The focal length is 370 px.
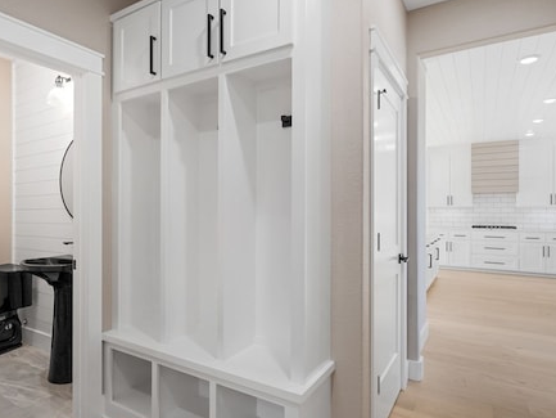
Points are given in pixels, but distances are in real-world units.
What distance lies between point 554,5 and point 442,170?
21.6 feet

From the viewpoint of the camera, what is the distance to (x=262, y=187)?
2060mm

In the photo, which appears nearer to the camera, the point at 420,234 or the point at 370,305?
the point at 370,305

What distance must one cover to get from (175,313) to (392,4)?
2314mm

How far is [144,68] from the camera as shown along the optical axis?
2030mm

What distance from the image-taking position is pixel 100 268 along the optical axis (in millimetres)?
2093

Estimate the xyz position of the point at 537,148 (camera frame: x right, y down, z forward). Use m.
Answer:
(5.04, -1.19, 7.89)

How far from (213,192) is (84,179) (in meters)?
0.76

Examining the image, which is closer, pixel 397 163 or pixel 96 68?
pixel 96 68

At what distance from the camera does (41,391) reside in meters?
2.38

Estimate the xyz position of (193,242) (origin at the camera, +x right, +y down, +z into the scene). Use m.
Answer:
(-0.52, 0.20, 2.15)

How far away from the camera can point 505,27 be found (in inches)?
104

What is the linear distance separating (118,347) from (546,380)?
3.12 meters

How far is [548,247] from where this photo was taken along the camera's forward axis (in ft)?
24.7

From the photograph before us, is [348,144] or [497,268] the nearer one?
[348,144]

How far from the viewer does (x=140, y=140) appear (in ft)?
7.40

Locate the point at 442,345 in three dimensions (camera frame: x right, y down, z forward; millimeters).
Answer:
(1531, 1291, 3697)

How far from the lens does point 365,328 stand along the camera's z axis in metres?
1.85

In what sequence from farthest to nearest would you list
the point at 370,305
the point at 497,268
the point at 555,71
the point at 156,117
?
1. the point at 497,268
2. the point at 555,71
3. the point at 156,117
4. the point at 370,305

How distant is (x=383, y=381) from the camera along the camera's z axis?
2169mm

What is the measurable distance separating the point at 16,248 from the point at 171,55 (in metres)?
2.79

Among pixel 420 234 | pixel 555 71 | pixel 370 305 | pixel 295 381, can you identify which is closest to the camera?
pixel 295 381

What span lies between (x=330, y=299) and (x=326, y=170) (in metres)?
0.64
